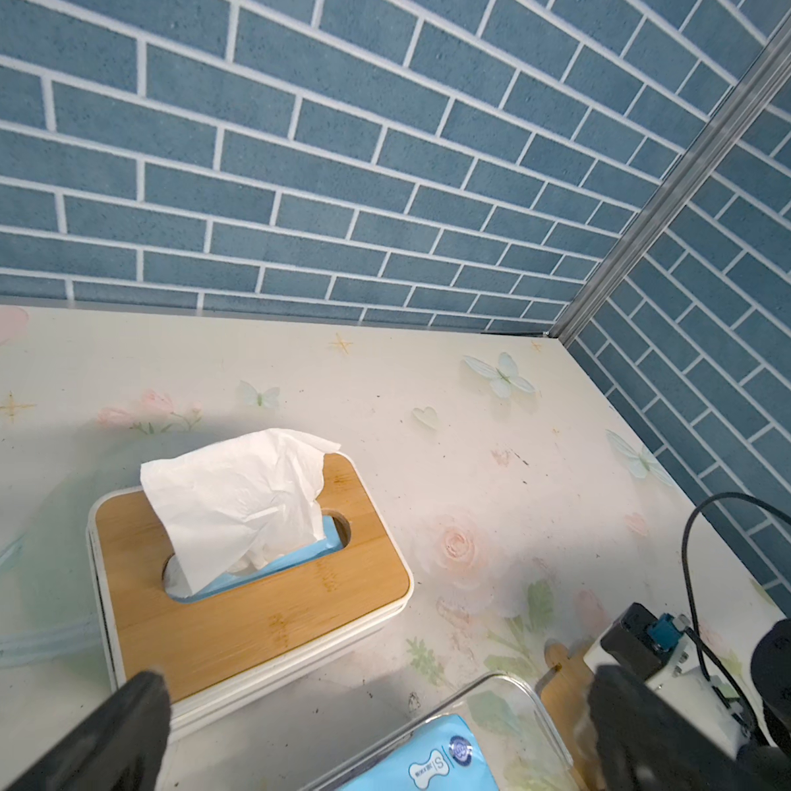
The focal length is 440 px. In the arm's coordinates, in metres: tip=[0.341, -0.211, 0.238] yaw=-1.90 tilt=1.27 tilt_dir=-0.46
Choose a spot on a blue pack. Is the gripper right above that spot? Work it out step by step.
Blue pack: pixel (434, 762)
Spot straight below the gripper: below the picture
Offset right in the picture ~ 0.100 m
Offset up in the picture ~ 0.016 m
Picture right, in the arm's axes = (cos(yaw), sin(yaw)) = (cos(-1.90), sin(-1.90)) = (-0.323, -0.946)
Picture up, in the arm's axes = (-sin(yaw), cos(yaw)) = (0.946, -0.323)
Move = offset right * picture right + offset up * picture up = 0.100 * (-0.323, -0.946) + 0.016 * (0.946, -0.323) = (-0.017, -0.100) m
Goal = tip + move = (0.341, -0.211) + (-0.017, -0.100) = (0.324, -0.311) m
Length of the move = sqrt((-0.017)**2 + (-0.100)**2) = 0.101 m
Lined up (within 0.02 m)? 0.101 >= 0.02, so no
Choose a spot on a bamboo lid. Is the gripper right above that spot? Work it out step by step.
Bamboo lid: pixel (254, 616)
Spot straight below the gripper: below the picture
Offset right in the picture ~ -0.009 m
Offset up in the picture ~ 0.072 m
Picture right, in the arm's axes = (cos(yaw), sin(yaw)) = (cos(-1.90), sin(-1.90)) = (-0.323, -0.946)
Picture up, in the arm's axes = (-sin(yaw), cos(yaw)) = (0.946, -0.323)
Move = offset right * picture right + offset up * picture up = -0.009 * (-0.323, -0.946) + 0.072 * (0.946, -0.323) = (0.071, -0.015) m
Goal = tip + move = (0.341, -0.211) + (0.071, -0.015) = (0.412, -0.226) m
Length of the move = sqrt(0.071**2 + (-0.015)**2) = 0.073 m
Lined up (within 0.02 m)? 0.073 >= 0.02, so no
